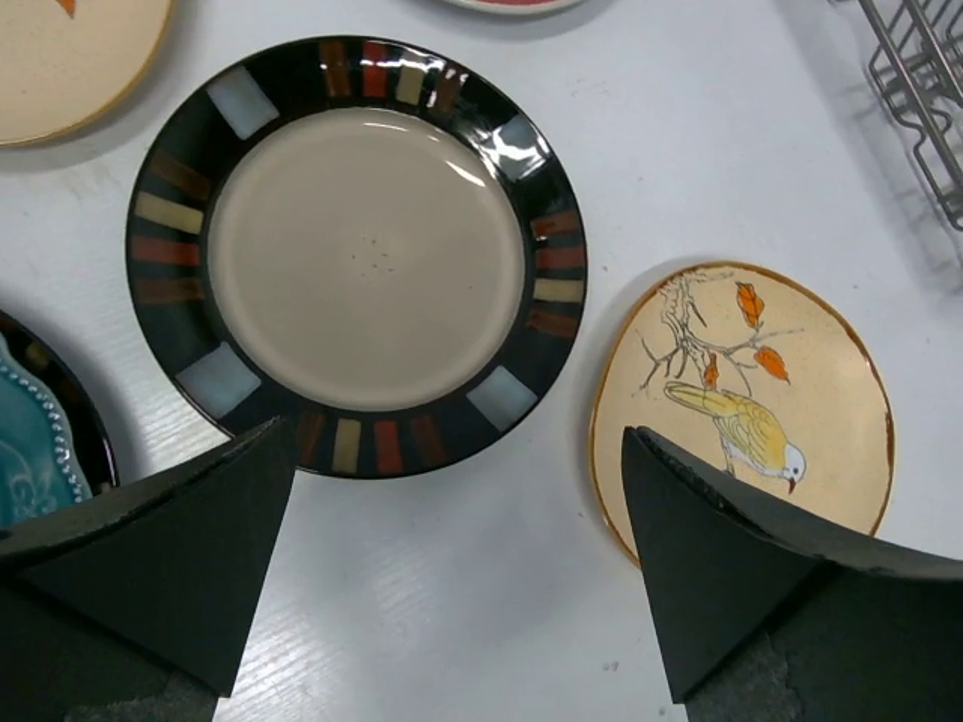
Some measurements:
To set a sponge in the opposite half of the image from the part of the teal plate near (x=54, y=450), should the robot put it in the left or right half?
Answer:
right
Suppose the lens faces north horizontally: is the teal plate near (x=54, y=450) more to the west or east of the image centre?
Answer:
west
